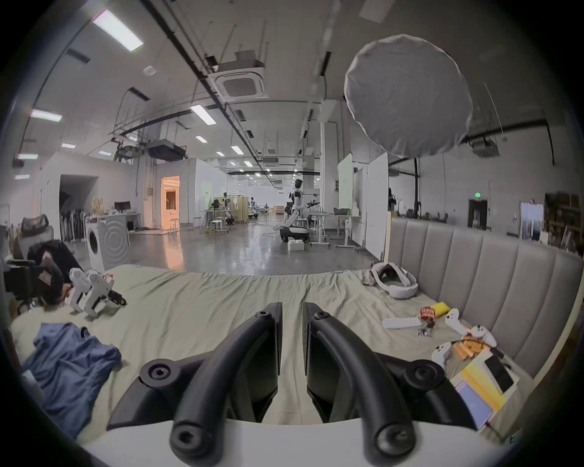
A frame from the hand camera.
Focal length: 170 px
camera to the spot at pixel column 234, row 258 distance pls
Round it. 300cm, roughly.
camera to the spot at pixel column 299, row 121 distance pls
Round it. 584cm, roughly.
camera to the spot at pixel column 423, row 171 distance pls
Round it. 617cm, roughly.
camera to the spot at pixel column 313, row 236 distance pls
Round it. 455cm, roughly.
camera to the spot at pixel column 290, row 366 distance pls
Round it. 36cm, roughly.
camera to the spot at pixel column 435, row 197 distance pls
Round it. 558cm, roughly.
